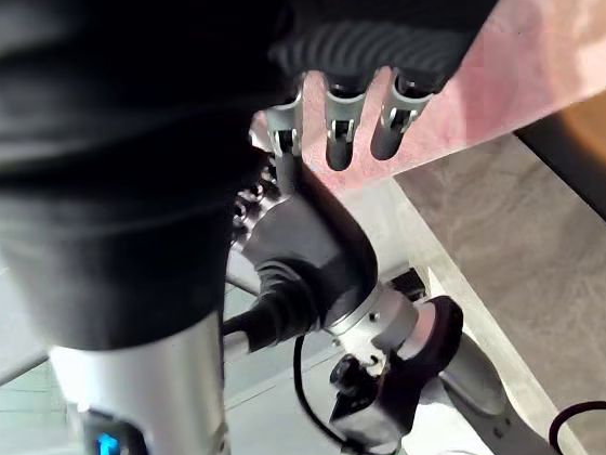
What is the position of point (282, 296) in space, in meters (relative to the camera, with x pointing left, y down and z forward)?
(0.014, 0.047, 0.222)

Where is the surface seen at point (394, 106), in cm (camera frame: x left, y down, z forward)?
(-5.0, -6.7, 18.3)

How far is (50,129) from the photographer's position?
0.146 ft

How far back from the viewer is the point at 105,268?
6.4cm

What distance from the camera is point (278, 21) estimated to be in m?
0.047

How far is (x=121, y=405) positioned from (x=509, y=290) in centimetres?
40.0

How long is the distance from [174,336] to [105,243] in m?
0.030

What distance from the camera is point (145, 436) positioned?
83mm

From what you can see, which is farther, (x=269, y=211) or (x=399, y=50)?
(x=269, y=211)

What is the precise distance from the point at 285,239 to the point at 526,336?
0.967 ft

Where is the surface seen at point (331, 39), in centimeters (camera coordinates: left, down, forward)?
(-0.5, -3.5, 6.2)

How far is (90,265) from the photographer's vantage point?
6.3cm

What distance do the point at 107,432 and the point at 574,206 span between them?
0.476 meters

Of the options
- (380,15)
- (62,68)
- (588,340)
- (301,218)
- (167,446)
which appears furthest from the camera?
(588,340)

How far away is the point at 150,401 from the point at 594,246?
45.1 centimetres

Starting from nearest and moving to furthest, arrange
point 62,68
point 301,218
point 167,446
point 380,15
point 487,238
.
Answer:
point 62,68
point 380,15
point 167,446
point 301,218
point 487,238

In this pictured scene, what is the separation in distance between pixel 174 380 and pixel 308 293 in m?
0.150

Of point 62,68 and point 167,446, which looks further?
point 167,446

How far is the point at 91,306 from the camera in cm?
6.9

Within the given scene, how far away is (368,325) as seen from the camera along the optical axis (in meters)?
0.231

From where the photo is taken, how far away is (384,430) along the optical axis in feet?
0.733

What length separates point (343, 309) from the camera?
226mm

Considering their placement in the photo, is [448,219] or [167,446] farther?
[448,219]
